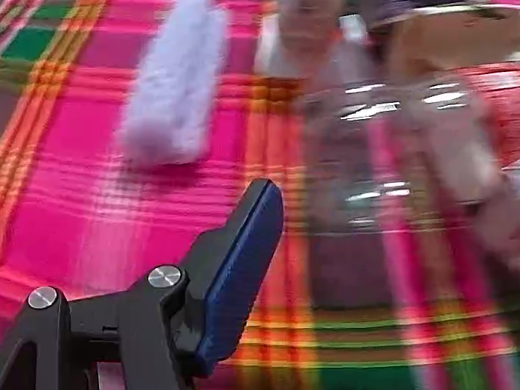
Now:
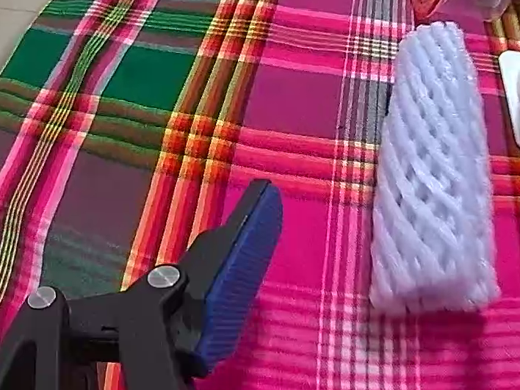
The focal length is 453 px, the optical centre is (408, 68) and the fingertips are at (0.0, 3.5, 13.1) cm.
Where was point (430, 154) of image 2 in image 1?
[164, 58]
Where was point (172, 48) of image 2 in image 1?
[44, 27]
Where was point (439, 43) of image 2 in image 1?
out of view
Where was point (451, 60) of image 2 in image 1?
[198, 7]
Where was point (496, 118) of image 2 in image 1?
[243, 52]
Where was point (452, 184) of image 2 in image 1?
[170, 72]
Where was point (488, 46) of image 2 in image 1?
[255, 9]
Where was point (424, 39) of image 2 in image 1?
out of view
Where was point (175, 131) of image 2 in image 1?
[37, 71]
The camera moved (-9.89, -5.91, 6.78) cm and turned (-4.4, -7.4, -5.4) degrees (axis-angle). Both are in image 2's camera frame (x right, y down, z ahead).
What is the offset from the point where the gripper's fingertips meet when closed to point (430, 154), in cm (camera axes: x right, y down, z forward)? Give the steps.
Match in image 1: (164, 58)
Lens distortion: too large to triangulate
Depth ~ 14.4 cm
Right of the camera = (x - centre x) * depth / focal length = (430 - 408) * 14.4 / 453 = 0.7 cm
Down from the camera = (y - centre y) * depth / focal length = (154 - 68) * 14.4 / 453 = 2.7 cm
Offset = (right, down, depth) - fingertips = (0.7, 2.7, 14.4) - (0.0, 3.5, 13.1) = (0.7, -0.8, 1.3) cm
Between the fingers? maybe
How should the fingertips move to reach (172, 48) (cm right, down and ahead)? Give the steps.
Match in image 1: (44, 27)
Lens distortion: too large to triangulate
Depth ~ 19.2 cm
Right of the camera ~ -11.1 cm
Down from the camera ~ -0.9 cm
Offset = (right, down, depth) - fingertips = (-11.1, -0.9, 19.2) - (0.0, 3.5, 13.1) = (-11.1, -4.4, 6.1) cm
Between the fingers? no
